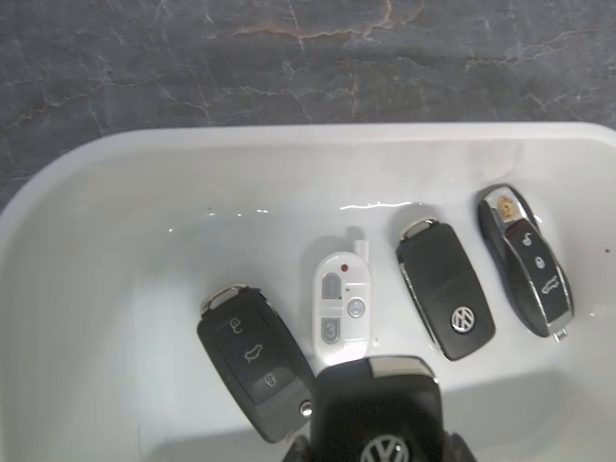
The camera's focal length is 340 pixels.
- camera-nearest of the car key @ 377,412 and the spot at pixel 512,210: The car key @ 377,412.
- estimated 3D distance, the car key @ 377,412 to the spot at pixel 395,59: 17.0 centimetres.
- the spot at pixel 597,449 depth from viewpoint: 13.6 centimetres.
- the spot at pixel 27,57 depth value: 18.5 centimetres.
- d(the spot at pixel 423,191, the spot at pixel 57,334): 15.5 centimetres.
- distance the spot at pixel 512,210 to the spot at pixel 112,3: 21.4 centimetres.
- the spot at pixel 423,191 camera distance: 16.8 centimetres.
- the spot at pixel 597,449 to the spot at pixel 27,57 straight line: 31.6 centimetres.
